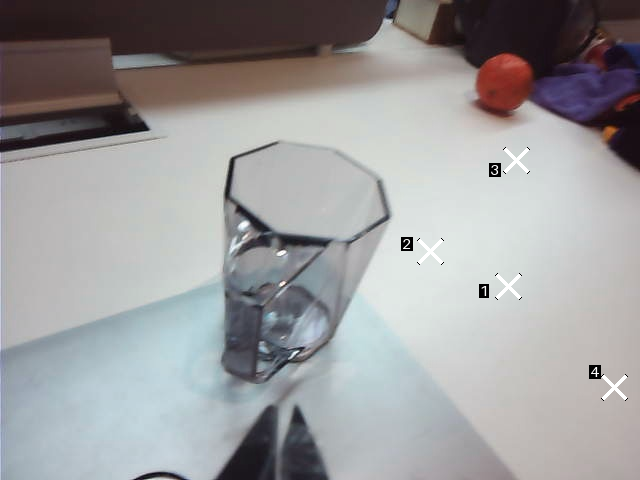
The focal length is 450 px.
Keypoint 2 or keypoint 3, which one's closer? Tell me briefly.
That's keypoint 2.
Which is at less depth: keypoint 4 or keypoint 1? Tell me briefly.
Going with keypoint 4.
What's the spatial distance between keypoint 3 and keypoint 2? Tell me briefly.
Around 24 cm.
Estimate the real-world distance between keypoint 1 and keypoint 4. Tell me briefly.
Just about 10 cm.
